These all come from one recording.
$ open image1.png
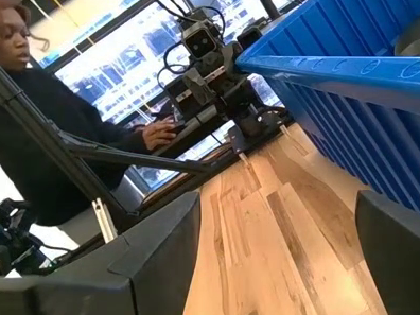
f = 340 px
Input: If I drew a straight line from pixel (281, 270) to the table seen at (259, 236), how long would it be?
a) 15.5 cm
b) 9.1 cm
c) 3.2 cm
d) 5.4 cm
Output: b
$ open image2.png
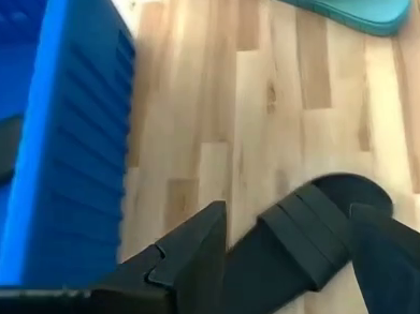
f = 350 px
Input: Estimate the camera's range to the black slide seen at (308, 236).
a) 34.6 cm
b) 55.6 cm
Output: a
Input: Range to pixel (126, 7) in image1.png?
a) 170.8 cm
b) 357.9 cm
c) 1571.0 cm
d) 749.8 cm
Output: b
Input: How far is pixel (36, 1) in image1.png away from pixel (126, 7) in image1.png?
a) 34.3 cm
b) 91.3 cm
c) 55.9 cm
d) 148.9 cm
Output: b
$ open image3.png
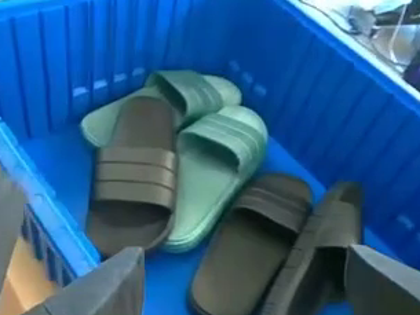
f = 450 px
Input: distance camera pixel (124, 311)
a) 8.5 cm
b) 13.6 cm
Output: a
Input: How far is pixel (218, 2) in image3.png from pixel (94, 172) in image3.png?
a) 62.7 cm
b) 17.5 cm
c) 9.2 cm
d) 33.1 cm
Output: d
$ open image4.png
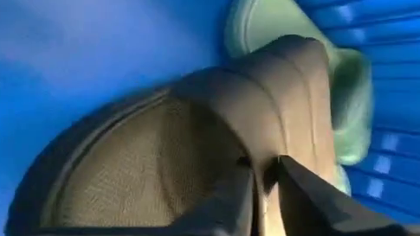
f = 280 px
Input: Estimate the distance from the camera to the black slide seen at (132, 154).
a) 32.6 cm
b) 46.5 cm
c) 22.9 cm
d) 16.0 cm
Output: d
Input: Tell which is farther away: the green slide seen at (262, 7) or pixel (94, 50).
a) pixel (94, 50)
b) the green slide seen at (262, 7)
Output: b
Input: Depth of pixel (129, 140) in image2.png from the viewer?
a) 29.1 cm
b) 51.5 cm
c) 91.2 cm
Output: b
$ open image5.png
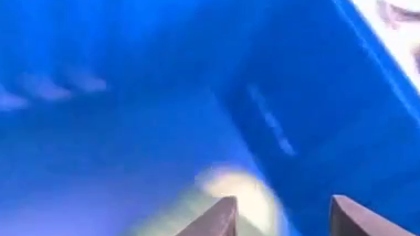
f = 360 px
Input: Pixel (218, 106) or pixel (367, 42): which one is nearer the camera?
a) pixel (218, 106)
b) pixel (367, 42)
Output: b
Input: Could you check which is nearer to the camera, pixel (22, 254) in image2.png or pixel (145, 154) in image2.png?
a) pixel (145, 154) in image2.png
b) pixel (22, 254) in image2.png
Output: b
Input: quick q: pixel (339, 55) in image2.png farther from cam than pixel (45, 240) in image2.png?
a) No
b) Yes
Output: b
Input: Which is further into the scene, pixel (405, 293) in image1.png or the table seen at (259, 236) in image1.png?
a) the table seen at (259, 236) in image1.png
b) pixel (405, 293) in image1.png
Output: a
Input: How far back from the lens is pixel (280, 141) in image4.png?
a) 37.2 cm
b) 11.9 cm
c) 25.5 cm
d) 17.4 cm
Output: b
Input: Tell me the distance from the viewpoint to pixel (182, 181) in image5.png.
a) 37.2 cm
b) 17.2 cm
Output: a
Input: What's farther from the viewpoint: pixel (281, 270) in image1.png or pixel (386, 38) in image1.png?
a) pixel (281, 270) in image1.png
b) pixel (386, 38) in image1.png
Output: b
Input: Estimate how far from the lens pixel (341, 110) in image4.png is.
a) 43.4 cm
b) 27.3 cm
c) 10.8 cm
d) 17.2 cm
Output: b
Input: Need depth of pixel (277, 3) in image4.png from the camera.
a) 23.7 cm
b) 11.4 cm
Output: a
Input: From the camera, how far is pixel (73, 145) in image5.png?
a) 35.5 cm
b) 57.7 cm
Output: a
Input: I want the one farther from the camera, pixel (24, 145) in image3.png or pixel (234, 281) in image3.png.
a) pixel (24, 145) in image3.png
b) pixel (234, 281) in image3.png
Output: a
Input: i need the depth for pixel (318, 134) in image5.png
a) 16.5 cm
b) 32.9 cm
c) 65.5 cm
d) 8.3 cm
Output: b
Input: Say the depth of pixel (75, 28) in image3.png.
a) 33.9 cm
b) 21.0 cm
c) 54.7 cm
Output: c
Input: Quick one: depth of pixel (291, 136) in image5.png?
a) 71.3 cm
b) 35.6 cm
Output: b
